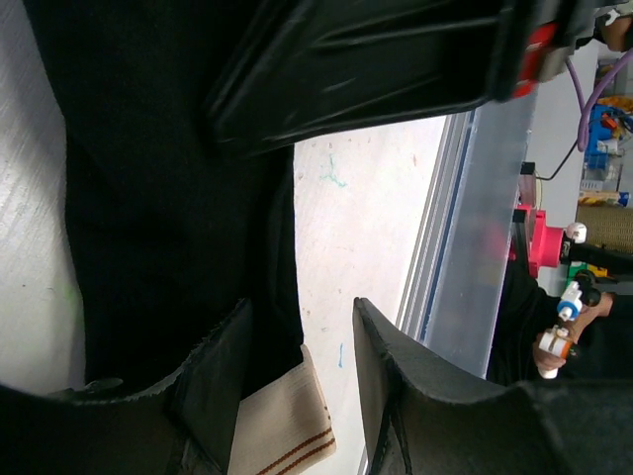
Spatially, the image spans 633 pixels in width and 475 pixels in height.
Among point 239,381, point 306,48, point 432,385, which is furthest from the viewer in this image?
point 239,381

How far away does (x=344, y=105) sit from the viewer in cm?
10.6

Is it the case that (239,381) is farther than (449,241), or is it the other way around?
(449,241)

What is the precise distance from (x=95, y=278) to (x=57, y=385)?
0.028 metres

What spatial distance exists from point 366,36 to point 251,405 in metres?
0.121

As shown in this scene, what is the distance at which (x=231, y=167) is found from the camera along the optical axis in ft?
0.424

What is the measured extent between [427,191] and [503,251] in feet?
1.691

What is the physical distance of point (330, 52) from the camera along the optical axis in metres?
0.095

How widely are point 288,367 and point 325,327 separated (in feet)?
0.236

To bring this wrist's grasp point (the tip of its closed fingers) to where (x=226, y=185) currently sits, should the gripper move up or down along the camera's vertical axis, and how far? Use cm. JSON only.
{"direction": "up", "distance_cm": 4.3}

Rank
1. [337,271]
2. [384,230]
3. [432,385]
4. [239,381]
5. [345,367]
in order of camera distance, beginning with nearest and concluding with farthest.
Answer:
[432,385] < [239,381] < [337,271] < [345,367] < [384,230]

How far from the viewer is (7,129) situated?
0.082 m

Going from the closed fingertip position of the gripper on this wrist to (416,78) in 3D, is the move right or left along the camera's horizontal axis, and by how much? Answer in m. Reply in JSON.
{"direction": "right", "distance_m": 0.035}

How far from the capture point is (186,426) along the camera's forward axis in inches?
2.92

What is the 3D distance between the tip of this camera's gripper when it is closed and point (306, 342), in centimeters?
6.0

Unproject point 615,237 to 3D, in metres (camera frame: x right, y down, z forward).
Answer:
(1.593, -0.020, 2.074)

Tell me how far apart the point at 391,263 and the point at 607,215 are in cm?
244.9

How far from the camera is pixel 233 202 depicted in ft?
0.439

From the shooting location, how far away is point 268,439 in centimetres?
13.4

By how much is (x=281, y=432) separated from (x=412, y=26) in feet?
0.439

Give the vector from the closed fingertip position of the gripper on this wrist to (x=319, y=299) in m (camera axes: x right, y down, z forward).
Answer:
(0.007, 0.007, 0.059)

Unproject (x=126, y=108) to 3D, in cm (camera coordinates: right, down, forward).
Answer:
(-4.9, -3.3, 9.5)

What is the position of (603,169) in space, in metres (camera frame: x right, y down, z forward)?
(1.725, -0.436, 2.340)

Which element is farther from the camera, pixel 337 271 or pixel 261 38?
pixel 337 271

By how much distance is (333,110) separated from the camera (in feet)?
0.346

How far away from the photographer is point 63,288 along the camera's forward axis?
3.75 inches

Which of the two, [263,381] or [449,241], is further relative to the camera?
[449,241]
